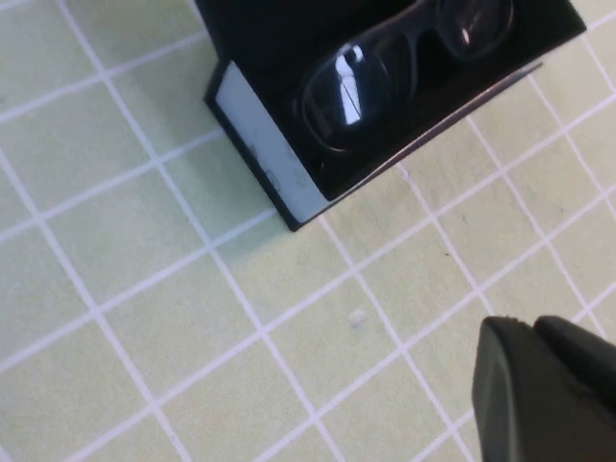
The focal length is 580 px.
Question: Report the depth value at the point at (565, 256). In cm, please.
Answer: 28.1 centimeters

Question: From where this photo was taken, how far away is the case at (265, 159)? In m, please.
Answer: 0.225 meters

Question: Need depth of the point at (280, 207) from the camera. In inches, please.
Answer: 9.3 inches

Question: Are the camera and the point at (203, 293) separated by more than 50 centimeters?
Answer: no

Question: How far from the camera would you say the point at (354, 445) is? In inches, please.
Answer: 9.0 inches

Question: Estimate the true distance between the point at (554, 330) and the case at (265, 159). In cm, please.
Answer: 14.3 centimeters

